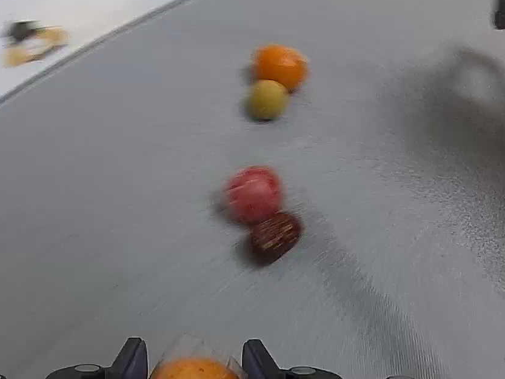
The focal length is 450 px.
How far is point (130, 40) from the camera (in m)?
0.359
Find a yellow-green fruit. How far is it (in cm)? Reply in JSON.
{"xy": [269, 97], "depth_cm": 28.6}
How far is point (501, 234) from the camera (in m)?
0.220
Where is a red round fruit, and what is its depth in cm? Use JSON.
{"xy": [252, 195], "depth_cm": 23.1}
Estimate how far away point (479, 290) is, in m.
0.202
